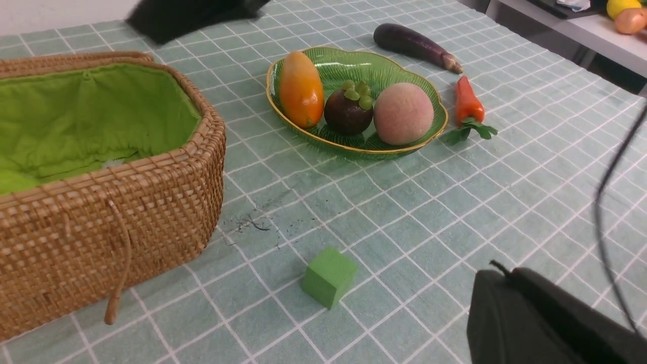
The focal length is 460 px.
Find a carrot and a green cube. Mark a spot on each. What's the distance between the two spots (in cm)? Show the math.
Carrot: at (467, 101), depth ~ 67.7 cm
Green cube: at (330, 276), depth ~ 40.6 cm
Difference in the image plane ~ 29.1 cm
Depth difference = 67.7 - 40.6 = 27.1 cm
Distance = sqrt(difference in the image plane**2 + depth difference**2) = sqrt(29.1**2 + 27.1**2) = 39.8 cm
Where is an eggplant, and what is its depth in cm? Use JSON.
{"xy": [414, 44], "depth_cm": 83.8}
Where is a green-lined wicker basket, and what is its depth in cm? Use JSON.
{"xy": [101, 223], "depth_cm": 33.3}
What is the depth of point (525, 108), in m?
0.808
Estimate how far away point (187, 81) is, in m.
0.443
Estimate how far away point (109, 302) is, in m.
0.380
